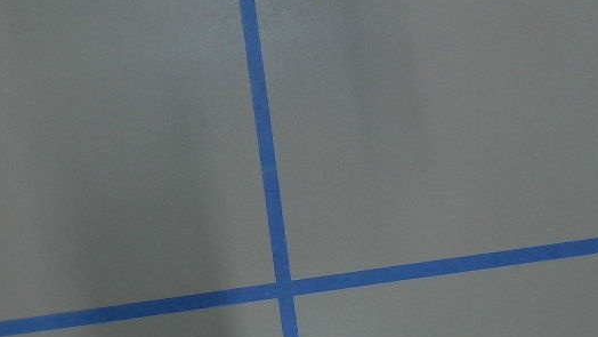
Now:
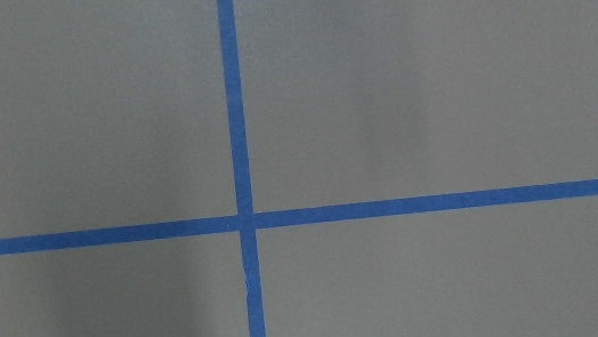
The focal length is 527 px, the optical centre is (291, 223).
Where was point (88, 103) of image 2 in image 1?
[129, 181]
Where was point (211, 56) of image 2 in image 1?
[245, 131]
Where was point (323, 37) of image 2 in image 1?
[352, 107]
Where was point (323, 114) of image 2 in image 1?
[355, 182]
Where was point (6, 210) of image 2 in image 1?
[55, 286]
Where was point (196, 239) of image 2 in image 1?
[237, 307]
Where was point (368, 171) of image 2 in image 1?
[401, 236]
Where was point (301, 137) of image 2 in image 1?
[335, 205]
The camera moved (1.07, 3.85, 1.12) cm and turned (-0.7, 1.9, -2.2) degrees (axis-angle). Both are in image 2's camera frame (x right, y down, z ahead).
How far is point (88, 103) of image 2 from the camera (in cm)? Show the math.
In image 1: (129, 181)
Lens distortion: small
Corrected for the turn = (129, 181) rotated by (0.7, -1.9, 2.2) degrees = (111, 167)
Disparity in y = 167 − 103 = 64 px
Pixels from centre = 167 − 223 = -56 px
Depth = (focal length × move down − pixels from centre × move ahead) / disparity = (527 × 3.85 − (-56) × 1.12) / 64 = (2028.95 − (-62.72)) / 64 = 2091.67 / 64 = 32.7 cm
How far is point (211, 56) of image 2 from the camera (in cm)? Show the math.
In image 1: (245, 131)
Lens distortion: small
Corrected for the turn = (245, 131) rotated by (0.7, -1.9, 2.2) degrees = (231, 122)
Disparity in y = 122 − 56 = 66 px
Pixels from centre = 122 − 223 = -101 px
Depth = (focal length × move down − pixels from centre × move ahead) / disparity = (527 × 3.85 − (-101) × 1.12) / 66 = (2028.95 − (-113.12)) / 66 = 2142.07 / 66 = 32.5 cm
